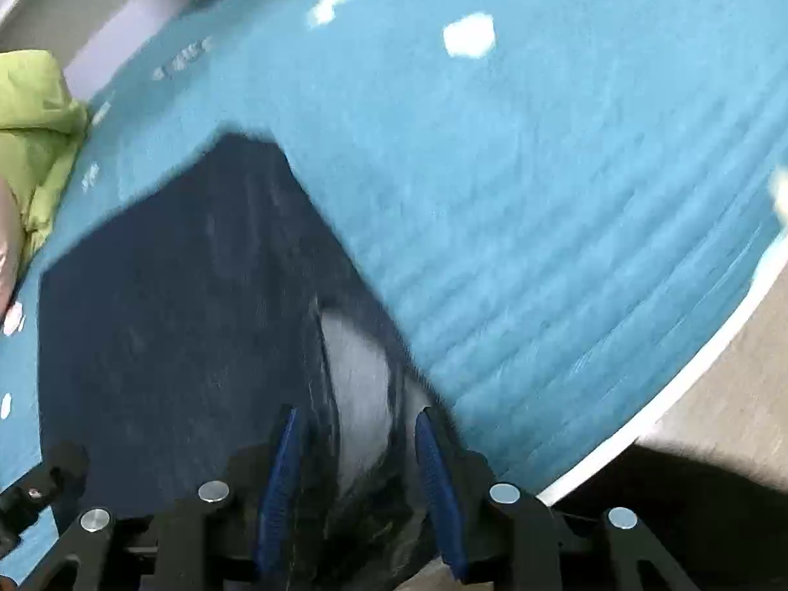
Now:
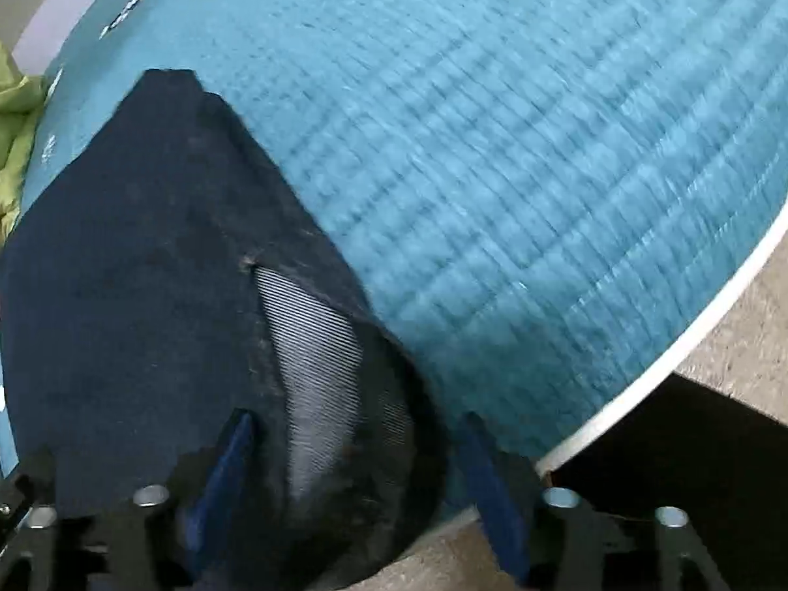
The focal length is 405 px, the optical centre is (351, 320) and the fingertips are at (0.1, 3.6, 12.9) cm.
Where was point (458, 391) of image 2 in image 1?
[477, 432]
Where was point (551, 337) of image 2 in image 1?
[553, 392]
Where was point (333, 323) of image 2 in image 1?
[381, 363]
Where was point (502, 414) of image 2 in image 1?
[509, 453]
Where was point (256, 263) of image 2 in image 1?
[322, 308]
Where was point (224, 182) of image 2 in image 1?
[299, 237]
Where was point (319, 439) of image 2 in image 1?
[361, 451]
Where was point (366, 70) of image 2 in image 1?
[419, 162]
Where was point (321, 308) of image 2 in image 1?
[372, 350]
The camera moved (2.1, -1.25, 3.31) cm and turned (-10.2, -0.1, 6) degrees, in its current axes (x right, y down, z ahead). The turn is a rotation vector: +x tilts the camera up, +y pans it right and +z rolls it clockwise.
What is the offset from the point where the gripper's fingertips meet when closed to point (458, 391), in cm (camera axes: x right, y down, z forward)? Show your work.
Same point in image 1: (477, 432)
Lens distortion: too large to triangulate
Depth ≈ 13.3 cm
Right of the camera ≈ 3.7 cm
Down from the camera ≈ 2.4 cm
Offset = (right, down, depth) - fingertips = (3.7, 2.4, 13.3) - (0.1, 3.6, 12.9) = (3.6, -1.2, 0.4) cm
If I closed now, would that point be between the fingertips? maybe
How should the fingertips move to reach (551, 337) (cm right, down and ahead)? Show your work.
Same point in image 1: (553, 392)
Lens distortion: too large to triangulate
Depth ≈ 11.9 cm
Right of the camera ≈ 6.5 cm
Down from the camera ≈ 0.6 cm
Offset = (right, down, depth) - fingertips = (6.5, 0.6, 11.9) - (0.1, 3.6, 12.9) = (6.4, -3.0, -1.0) cm
If I closed now, would that point be between the fingertips? no
